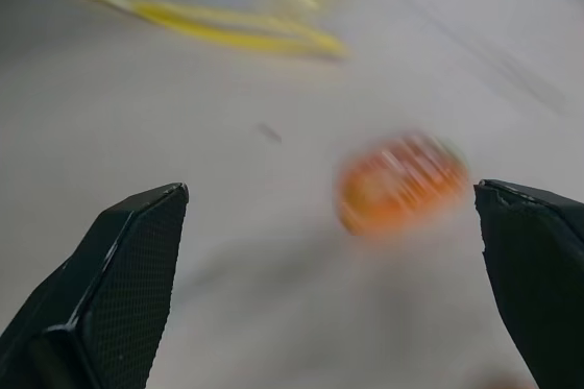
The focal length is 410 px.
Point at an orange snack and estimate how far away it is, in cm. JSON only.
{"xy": [408, 177], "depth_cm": 21.5}
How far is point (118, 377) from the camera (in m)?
0.06
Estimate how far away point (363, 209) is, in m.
0.21
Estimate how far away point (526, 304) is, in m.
0.08
